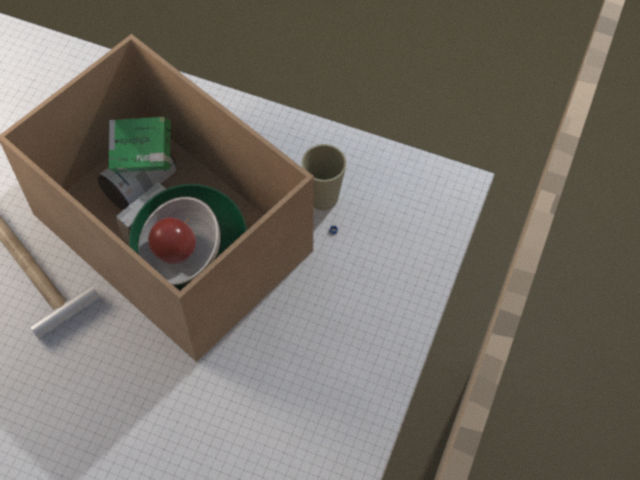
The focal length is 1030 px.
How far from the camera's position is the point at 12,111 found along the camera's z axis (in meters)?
1.777

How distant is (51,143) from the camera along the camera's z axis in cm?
158.3

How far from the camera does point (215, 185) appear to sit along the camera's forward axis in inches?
67.02

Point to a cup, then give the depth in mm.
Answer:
[325, 168], 1666 mm

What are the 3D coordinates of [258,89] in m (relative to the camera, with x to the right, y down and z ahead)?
(-0.167, -0.408, 2.797)

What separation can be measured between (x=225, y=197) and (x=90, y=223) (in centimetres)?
23.6

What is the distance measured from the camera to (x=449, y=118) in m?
2.754

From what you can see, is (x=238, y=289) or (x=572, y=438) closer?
(x=238, y=289)

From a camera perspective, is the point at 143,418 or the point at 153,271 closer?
the point at 153,271

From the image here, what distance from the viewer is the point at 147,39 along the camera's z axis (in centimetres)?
288.0

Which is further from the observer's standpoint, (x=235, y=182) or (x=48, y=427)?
(x=235, y=182)

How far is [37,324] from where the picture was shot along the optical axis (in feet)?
5.094

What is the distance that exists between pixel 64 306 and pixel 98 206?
0.195 meters

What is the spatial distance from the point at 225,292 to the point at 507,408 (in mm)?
1097

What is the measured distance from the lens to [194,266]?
5.168 feet

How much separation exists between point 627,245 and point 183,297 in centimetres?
153.0

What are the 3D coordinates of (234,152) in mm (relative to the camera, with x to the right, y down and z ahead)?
(-131, -134, 1586)

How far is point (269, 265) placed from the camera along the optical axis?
1537 millimetres
